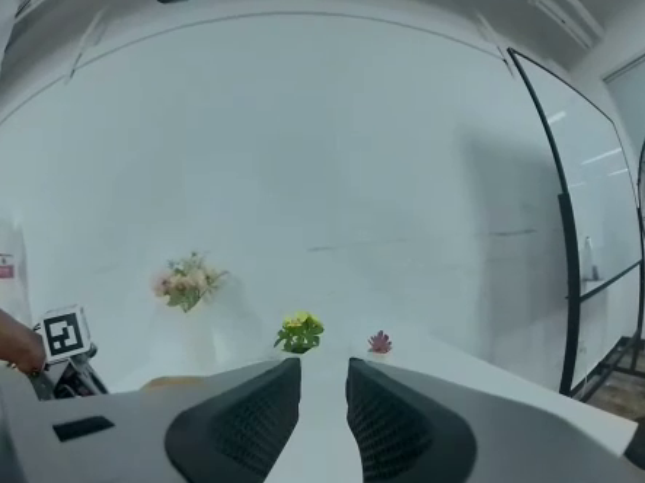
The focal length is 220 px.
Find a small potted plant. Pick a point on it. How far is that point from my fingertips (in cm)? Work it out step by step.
Where the fingertips would meet: at (315, 352), depth ≈ 10.7 cm
Small potted plant: at (302, 330), depth ≈ 47.6 cm
Ahead = object depth - fingertip depth = 47.6 - 10.7 = 36.9 cm
Right of the fingertips ≈ -5.4 cm
Down from the fingertips ≈ 13.1 cm
Distance = √(ahead² + right² + down²) = √(36.9² + (-5.4)² + 13.1²) = 39.5 cm
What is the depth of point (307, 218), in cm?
65.6
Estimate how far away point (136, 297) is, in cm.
55.2
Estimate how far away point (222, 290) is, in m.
0.599
